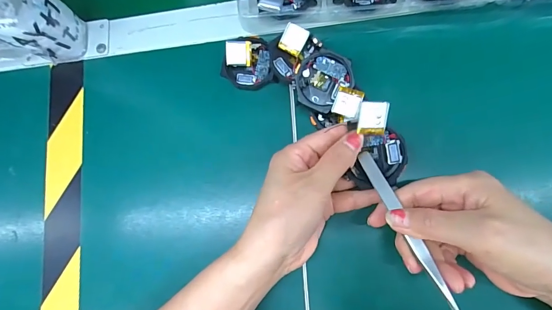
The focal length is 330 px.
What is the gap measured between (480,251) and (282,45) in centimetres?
21.4

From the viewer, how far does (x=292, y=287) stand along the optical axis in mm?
272

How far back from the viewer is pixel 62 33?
30.6cm

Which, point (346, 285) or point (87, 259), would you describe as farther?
point (87, 259)

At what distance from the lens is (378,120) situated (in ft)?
0.75

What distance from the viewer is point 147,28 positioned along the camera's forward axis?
0.34 meters

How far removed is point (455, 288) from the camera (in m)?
0.21

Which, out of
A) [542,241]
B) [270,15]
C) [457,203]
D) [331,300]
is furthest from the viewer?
[270,15]

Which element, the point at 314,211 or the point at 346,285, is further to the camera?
the point at 346,285

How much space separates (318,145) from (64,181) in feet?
0.83

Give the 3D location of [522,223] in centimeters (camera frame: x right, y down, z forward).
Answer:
(14.2, 4.0, 18.8)

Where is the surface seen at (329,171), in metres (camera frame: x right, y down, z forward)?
(0.037, 0.011, 0.225)

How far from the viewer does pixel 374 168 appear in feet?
0.80

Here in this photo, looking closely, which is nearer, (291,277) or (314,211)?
(314,211)

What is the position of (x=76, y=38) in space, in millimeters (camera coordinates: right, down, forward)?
(-198, -115, 325)

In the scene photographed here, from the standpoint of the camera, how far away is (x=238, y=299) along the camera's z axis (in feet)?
0.73

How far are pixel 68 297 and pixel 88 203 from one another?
3.41 inches

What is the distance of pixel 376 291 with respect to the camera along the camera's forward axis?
264mm

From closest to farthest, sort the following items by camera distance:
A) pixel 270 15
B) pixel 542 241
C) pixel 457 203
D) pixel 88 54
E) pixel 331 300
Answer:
pixel 542 241 → pixel 457 203 → pixel 331 300 → pixel 270 15 → pixel 88 54

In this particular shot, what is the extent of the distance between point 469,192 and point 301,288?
14.8 cm

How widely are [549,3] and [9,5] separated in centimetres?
43.6

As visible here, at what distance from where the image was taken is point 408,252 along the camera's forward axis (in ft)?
0.73

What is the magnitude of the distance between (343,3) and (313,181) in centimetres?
17.5
